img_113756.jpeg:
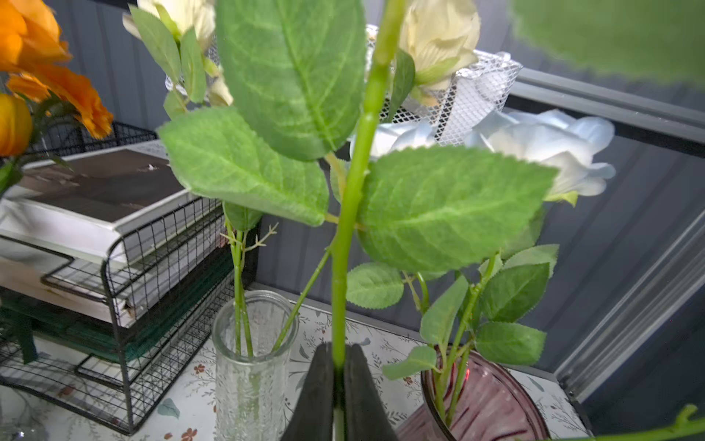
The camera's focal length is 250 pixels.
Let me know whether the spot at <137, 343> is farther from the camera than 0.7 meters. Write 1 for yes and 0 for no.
0

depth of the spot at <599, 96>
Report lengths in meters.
Around 0.310 meters.

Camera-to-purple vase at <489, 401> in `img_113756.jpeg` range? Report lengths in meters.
0.224 meters.

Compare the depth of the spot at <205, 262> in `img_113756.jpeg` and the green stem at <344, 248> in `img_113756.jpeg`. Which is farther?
Probably the spot at <205, 262> in `img_113756.jpeg`.

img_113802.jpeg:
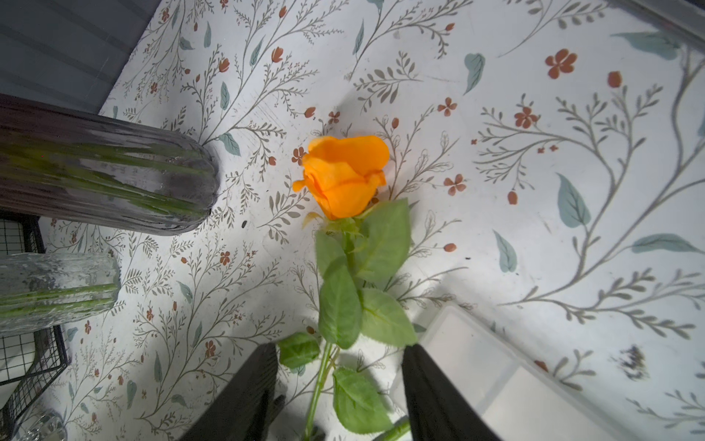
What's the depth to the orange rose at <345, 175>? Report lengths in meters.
I'd estimate 0.162 meters.

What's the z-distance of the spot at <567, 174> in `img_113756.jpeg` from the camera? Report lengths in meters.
The camera is 0.154 meters from the spot at <567, 174> in `img_113756.jpeg`.

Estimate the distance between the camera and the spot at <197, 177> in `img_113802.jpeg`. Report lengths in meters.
It's about 0.252 meters away.

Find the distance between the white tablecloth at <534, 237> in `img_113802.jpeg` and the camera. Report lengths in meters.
It's 0.162 meters away.

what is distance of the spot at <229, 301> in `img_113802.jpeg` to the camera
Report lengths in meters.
Roughly 0.260 meters.

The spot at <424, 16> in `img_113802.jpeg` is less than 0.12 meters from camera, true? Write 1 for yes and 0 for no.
0

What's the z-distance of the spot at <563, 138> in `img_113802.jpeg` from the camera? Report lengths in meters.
Around 0.160 meters.

